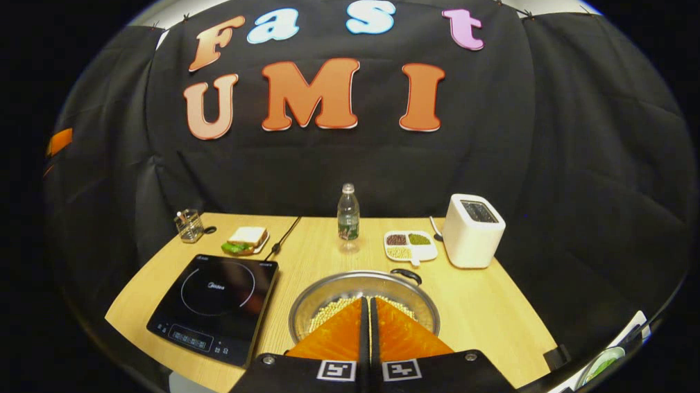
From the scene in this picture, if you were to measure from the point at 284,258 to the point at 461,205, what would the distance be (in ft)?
1.71

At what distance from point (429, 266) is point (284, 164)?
64.3cm

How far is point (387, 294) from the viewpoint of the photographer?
0.41 m

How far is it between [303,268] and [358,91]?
2.168 feet

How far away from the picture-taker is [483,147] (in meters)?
0.76

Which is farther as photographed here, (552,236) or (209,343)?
(552,236)

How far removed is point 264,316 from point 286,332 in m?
0.07

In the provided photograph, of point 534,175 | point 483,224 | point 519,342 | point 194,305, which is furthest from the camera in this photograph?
point 534,175

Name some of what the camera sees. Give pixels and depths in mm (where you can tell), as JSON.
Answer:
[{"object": "steel pot", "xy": [337, 291], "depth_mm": 412}, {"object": "sandwich", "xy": [245, 239], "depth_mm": 603}, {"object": "water bottle", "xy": [348, 211]}, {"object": "white toaster", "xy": [472, 229], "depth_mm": 458}, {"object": "small glass", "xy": [188, 225]}, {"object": "wooden table", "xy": [490, 312], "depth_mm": 345}]

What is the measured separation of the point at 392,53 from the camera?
0.63m

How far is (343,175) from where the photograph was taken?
0.82m

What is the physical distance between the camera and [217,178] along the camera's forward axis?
0.87 meters

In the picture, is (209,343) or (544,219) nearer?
(209,343)

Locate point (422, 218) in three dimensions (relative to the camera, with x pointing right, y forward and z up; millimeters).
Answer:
(277, 814, -95)

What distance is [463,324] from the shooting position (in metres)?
0.33

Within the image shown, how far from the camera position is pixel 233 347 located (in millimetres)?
253

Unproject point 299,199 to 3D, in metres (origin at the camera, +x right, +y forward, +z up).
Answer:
(-0.202, 0.872, -0.015)

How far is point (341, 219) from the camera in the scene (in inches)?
22.88
